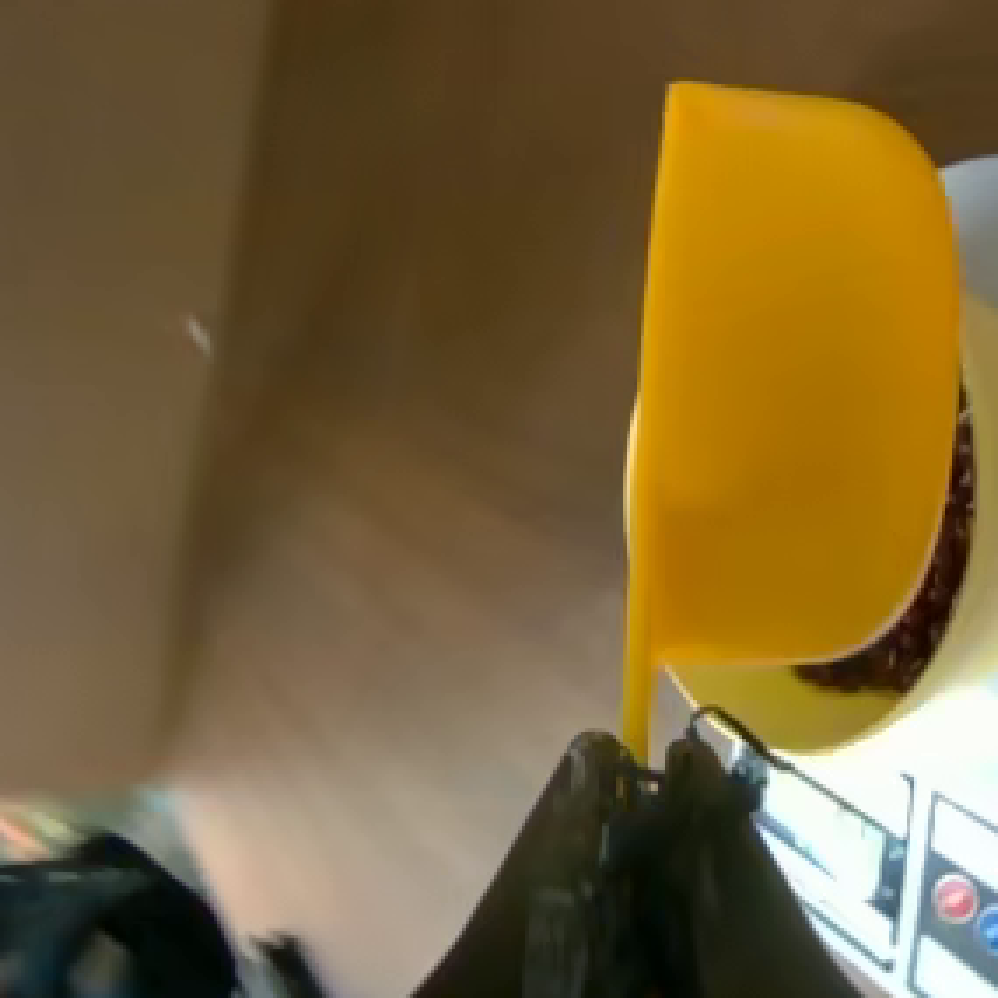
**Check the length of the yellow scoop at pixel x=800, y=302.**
5.5cm

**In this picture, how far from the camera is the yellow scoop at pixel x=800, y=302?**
10.1cm

